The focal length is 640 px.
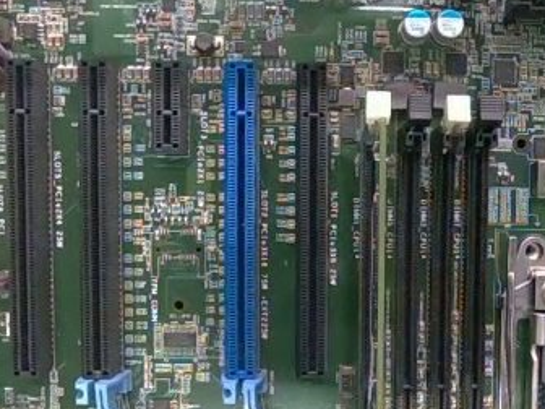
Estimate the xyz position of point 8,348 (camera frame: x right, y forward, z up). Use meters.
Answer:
(-0.079, 0.199, -0.044)

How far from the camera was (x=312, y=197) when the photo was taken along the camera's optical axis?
191mm

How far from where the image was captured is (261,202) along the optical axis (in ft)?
0.637

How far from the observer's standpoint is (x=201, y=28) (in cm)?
19.8

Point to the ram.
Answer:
(381, 356)

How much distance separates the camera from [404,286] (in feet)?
0.618

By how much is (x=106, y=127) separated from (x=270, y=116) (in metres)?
0.048

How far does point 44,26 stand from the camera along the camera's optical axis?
20.1 cm

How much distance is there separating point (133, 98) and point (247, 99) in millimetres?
35

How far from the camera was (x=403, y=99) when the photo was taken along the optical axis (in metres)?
0.183

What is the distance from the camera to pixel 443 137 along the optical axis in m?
0.183

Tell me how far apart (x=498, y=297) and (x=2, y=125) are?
157 millimetres

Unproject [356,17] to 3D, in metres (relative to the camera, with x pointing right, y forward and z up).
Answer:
(0.025, 0.195, 0.056)

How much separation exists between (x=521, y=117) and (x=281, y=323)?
0.315 ft

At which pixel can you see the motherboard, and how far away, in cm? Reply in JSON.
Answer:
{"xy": [175, 275], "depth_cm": 19.6}

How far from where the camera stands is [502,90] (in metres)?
0.190
